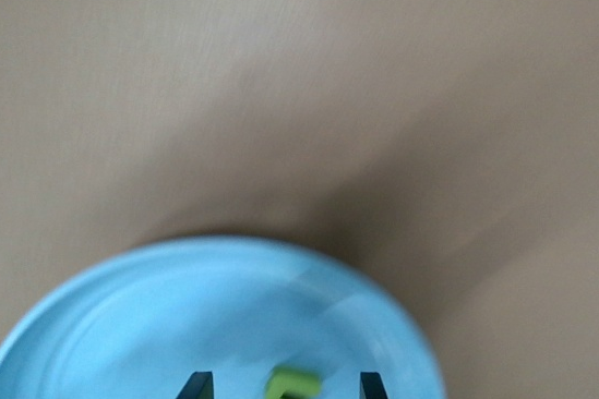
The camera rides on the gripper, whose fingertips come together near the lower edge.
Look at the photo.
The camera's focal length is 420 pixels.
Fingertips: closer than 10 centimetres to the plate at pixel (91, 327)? Yes.
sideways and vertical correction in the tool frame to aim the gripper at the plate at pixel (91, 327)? 8.3 centimetres to the left, 2.1 centimetres up.
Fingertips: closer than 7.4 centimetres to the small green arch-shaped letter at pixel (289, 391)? Yes.
